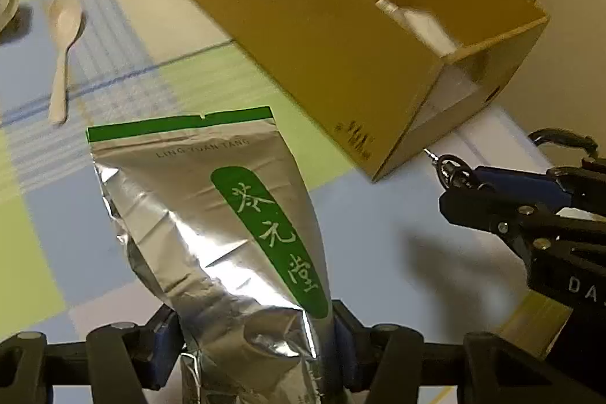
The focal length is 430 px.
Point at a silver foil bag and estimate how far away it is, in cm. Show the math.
Location: (207, 200)
Endpoints: (153, 292), (321, 243)
Size in pixels = sqrt((321 - 153)^2 + (292 - 243)^2) = 175 px
Actual size: about 5.6 cm
Distance = focal length * actual size / size in pixels = 430 * 5.6 / 175 = 13.8 cm
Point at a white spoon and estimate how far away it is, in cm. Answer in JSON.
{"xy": [66, 12], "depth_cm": 36.7}
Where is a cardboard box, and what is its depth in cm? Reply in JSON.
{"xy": [296, 2], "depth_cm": 29.5}
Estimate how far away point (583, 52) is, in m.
0.65
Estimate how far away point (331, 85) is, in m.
0.32
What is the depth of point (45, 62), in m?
0.35
